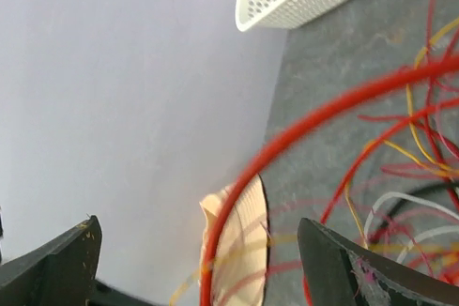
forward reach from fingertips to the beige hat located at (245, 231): 22.9 centimeters
